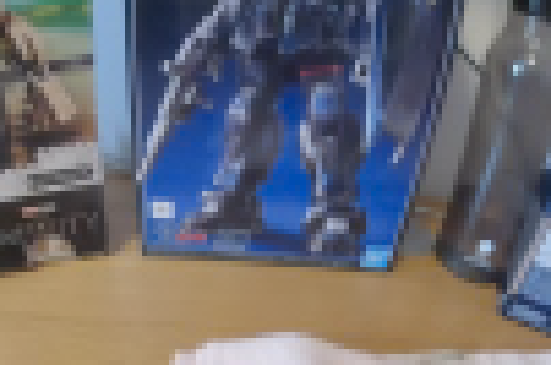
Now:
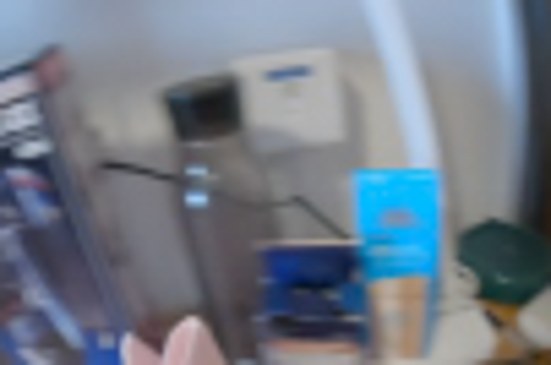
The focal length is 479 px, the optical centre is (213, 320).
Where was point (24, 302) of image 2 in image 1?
[350, 69]
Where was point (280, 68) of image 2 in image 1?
out of view
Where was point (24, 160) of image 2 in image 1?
out of view
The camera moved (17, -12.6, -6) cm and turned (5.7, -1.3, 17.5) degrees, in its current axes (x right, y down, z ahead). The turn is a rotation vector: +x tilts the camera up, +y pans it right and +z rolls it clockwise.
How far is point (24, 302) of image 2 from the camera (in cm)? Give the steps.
Match in image 1: (350, 69)
Lens distortion: too large to triangulate
Depth: about 31.5 cm
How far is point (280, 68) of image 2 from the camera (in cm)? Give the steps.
Match in image 1: out of view, so can't triangulate
Depth: about 35.8 cm
